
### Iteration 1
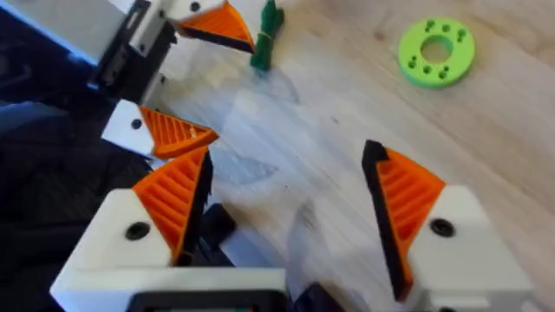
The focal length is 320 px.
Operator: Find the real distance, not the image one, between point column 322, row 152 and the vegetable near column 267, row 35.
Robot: about 19.9cm

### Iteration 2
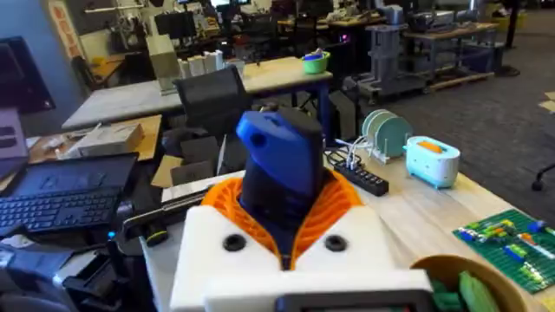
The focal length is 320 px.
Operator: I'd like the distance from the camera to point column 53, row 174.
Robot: about 101.4cm
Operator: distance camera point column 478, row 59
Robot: about 396.1cm
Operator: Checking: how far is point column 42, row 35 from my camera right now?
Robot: about 233.0cm
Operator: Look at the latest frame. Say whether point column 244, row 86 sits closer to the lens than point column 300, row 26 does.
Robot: yes
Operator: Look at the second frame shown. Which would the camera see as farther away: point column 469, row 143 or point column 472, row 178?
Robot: point column 469, row 143

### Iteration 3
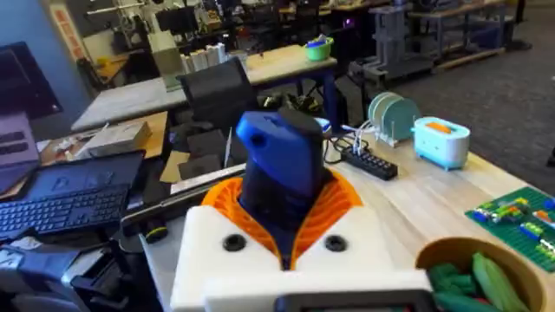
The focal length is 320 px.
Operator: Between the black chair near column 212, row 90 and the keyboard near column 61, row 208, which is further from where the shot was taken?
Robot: the black chair

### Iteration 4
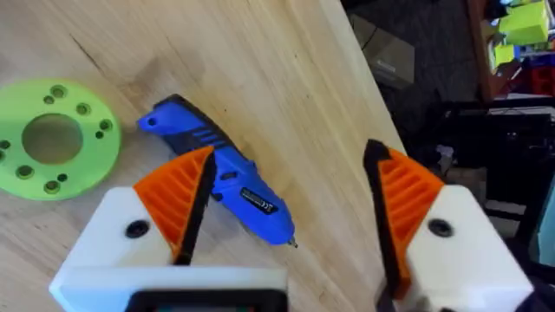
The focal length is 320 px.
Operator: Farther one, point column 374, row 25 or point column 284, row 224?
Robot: point column 374, row 25
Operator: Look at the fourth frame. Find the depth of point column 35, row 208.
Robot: about 23.9cm
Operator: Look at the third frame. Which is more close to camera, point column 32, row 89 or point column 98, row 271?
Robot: point column 98, row 271
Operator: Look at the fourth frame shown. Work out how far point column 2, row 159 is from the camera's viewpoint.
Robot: about 21.4cm
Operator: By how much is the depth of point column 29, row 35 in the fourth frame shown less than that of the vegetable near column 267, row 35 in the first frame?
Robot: 24.7cm
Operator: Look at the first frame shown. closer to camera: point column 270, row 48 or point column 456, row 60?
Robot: point column 456, row 60
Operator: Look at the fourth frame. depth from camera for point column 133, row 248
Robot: about 10.7cm
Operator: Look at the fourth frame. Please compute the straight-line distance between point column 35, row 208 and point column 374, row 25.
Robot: about 198.9cm
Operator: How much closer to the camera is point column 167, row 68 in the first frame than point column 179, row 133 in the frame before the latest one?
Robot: 118.4cm
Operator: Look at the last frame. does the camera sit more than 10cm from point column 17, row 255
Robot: yes
